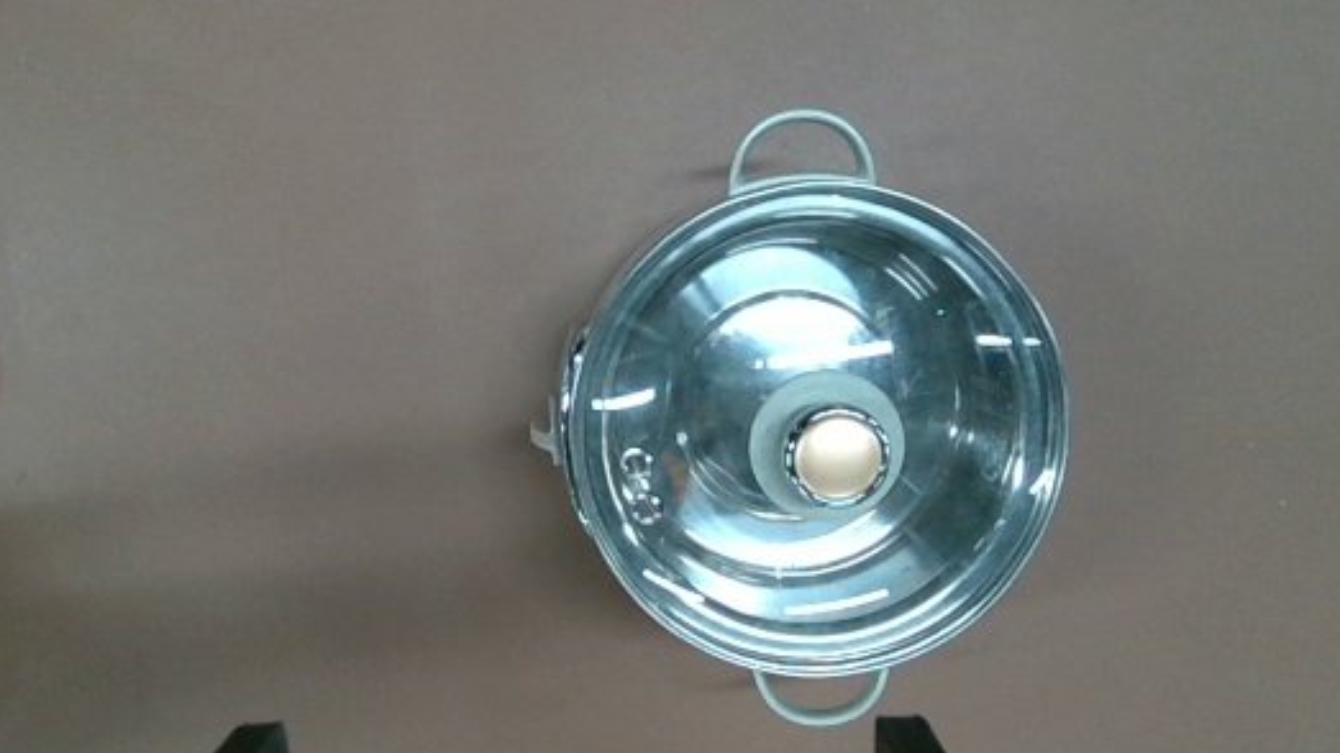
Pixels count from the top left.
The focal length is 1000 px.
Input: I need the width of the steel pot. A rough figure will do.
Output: About 24 cm.
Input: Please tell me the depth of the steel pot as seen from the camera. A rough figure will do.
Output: About 43 cm.
